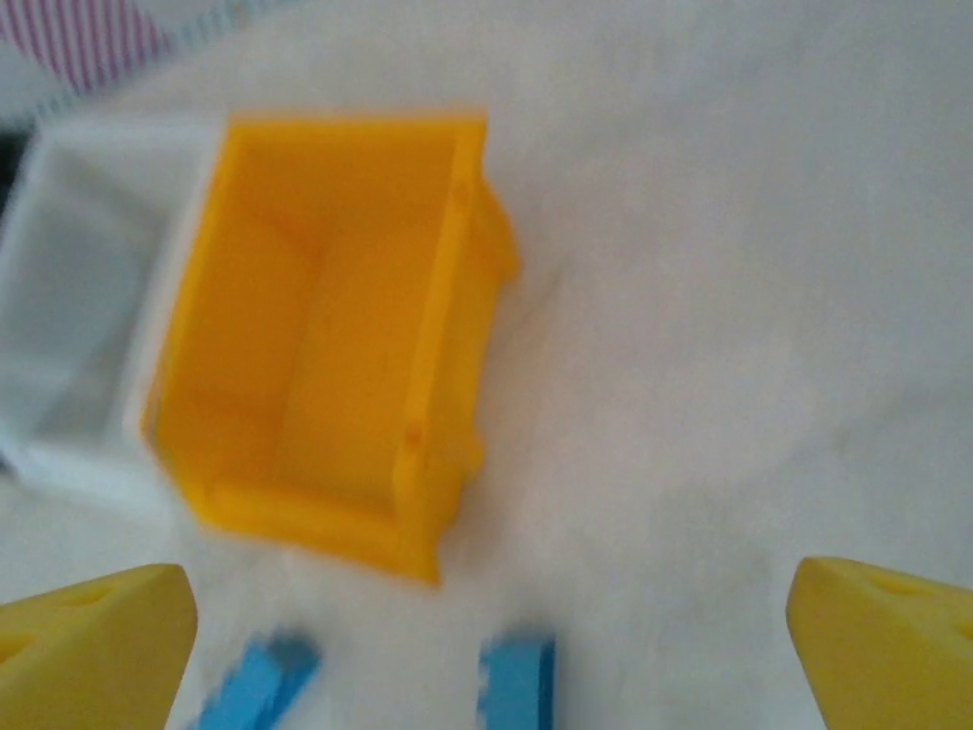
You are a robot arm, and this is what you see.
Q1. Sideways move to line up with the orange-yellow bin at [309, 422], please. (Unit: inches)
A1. Best guess: 3.4 inches left.

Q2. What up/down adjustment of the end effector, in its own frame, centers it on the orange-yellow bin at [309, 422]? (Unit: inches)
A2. It's 3.3 inches down in the gripper's frame.

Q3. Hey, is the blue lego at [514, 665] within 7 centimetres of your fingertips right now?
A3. no

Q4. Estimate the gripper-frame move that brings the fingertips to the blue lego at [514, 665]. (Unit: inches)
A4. Move 0.4 inches right, 5.0 inches down and 3.3 inches forward.

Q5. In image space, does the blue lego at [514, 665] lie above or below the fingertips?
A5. The blue lego at [514, 665] appears below the fingertips in the photo.

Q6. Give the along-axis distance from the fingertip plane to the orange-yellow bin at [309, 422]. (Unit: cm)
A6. That'd be 18.5 centimetres.

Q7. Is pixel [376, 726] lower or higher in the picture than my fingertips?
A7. Pixel [376, 726] is lower in the picture.

